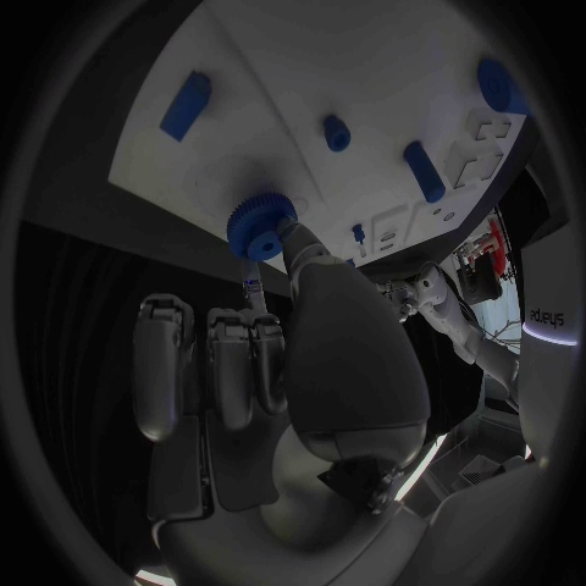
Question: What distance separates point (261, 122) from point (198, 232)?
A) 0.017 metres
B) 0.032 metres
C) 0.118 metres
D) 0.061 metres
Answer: C

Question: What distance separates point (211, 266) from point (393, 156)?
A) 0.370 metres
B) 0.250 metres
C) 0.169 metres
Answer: B

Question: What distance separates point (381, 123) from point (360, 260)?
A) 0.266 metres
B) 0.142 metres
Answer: A

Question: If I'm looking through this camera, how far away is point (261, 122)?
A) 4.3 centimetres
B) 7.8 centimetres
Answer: B

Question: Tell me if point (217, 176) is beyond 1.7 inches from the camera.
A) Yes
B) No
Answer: A

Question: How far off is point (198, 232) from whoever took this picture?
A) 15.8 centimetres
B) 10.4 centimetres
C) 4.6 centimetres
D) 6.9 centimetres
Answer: A

